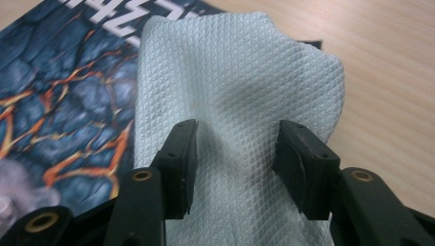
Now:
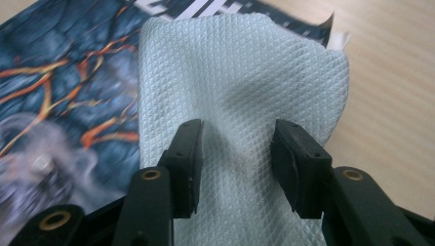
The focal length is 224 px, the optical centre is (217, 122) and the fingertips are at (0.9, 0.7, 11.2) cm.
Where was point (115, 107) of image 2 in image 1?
[80, 139]
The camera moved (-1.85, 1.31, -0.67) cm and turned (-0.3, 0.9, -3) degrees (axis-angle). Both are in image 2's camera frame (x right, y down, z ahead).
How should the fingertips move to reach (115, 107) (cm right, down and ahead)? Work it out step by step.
Same point in image 1: (80, 139)
Lens distortion: small
Without the rotation = (80, 139) rotated by (0.3, -0.9, 3) degrees = (74, 131)
Shift in x = 74 − 115 = -41 px
Pixels from centre = 74 − 217 = -143 px
Depth = (focal length × move right − pixels from centre × move ahead) ÷ shift = (224 × (-1.85) − (-143) × (-0.67)) ÷ (-41) = (-414.4 − 95.81) ÷ (-41) = -510.21 ÷ (-41) = 12.4 cm
Right of the camera = (x − centre x) × depth ÷ focal length = (115 − 217) × 12.4 ÷ 224 = -5.6 cm
Down from the camera = (y − centre y) × depth ÷ focal length = (107 − 122) × 12.4 ÷ 224 = -0.8 cm
Offset = (right, down, depth) − fingertips = (-5.6, -0.8, 12.4) − (0.9, 0.7, 11.2) = (-6.5, -1.5, 1.2) cm
Between the fingers? no
